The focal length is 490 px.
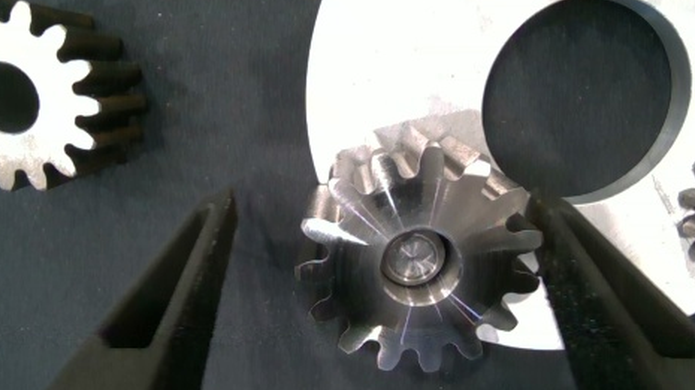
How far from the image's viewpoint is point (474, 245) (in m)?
0.10

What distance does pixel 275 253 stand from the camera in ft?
0.46

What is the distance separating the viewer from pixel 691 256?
134 mm

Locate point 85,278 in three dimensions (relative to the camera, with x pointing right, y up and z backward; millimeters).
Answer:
(-78, -25, -142)

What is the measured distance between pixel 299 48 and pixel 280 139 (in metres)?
0.02

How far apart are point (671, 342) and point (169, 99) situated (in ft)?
0.41

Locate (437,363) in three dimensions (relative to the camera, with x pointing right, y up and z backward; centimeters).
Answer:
(2.0, -3.8, -10.6)

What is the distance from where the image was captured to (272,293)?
143mm

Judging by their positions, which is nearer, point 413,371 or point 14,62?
point 14,62

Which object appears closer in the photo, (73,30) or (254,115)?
(73,30)

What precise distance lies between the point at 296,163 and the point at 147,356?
0.07 meters

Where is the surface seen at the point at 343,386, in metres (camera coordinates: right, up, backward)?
(-0.001, -0.061, -0.150)

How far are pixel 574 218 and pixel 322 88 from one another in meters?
0.07

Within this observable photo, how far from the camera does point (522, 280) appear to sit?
0.10 m

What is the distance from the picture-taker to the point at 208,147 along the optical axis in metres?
0.13

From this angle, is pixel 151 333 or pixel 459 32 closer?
pixel 151 333

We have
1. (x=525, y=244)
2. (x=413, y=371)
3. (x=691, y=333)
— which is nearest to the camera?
(x=691, y=333)

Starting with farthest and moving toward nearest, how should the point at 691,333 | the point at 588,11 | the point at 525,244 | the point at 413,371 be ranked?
the point at 413,371
the point at 588,11
the point at 525,244
the point at 691,333

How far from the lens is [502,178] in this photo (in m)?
0.10

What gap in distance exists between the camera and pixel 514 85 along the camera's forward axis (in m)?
0.13

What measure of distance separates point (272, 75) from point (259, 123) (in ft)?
0.04

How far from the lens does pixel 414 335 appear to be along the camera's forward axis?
10.4 cm

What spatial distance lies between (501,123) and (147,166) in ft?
0.32
